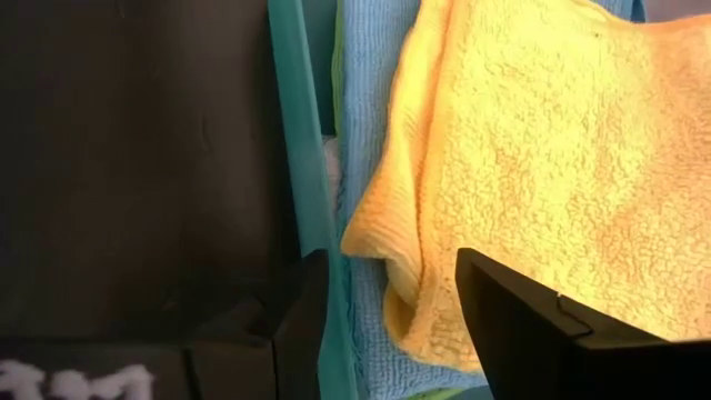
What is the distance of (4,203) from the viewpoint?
0.131 metres

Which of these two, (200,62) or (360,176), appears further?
(200,62)

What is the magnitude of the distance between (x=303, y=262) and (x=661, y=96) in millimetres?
162

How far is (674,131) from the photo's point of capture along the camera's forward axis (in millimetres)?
143

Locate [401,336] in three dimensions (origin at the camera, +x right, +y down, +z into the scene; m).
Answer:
(0.014, 0.041, 0.109)

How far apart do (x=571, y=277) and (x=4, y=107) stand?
21.9 cm

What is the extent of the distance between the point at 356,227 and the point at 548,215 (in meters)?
0.073

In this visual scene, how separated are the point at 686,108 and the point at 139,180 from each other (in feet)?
0.743

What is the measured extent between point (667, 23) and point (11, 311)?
0.939 ft

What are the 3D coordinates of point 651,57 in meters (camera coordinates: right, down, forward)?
(0.126, -0.061, 0.152)

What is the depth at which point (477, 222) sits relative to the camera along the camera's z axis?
0.122 m

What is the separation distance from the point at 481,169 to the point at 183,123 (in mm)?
127

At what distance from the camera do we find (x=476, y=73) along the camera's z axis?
0.445ft

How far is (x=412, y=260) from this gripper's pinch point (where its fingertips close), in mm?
7

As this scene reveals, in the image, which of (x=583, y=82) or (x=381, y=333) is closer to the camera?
(x=381, y=333)

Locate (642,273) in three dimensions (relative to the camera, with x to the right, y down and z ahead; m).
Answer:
(0.105, 0.027, 0.130)

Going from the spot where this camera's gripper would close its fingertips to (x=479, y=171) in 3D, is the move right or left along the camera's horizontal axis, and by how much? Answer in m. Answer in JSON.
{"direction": "right", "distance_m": 0.033}

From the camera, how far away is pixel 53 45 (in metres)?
0.144

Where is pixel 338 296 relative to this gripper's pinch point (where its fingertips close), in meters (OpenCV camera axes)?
(-0.016, 0.013, 0.009)

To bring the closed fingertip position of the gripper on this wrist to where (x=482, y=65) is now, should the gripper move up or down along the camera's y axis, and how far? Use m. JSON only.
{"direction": "up", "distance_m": 0.071}

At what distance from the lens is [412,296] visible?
11.2cm

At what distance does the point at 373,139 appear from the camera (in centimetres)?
13.5

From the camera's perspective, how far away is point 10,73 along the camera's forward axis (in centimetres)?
13.7

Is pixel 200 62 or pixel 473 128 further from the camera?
pixel 200 62

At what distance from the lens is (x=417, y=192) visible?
120mm
